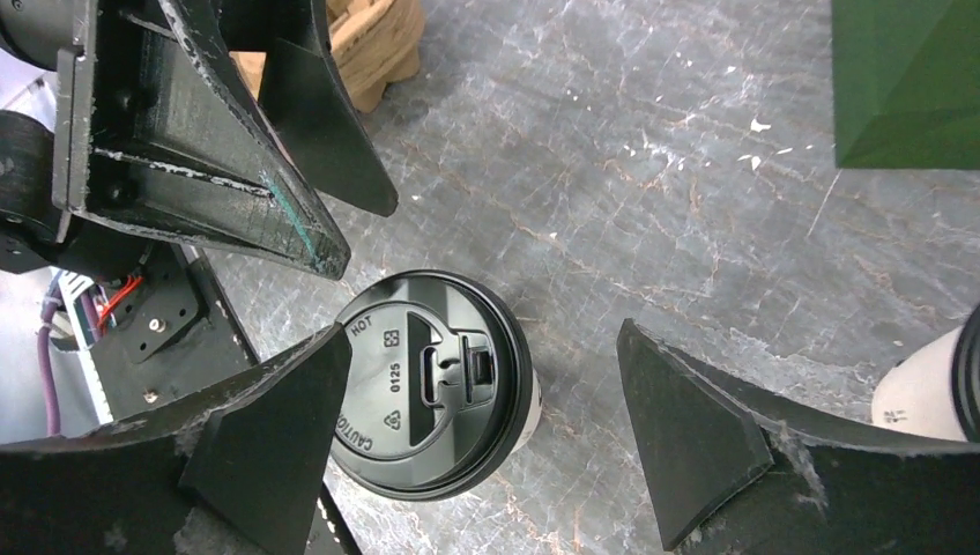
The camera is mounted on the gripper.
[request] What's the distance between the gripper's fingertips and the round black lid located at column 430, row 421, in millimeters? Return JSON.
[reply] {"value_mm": 48}
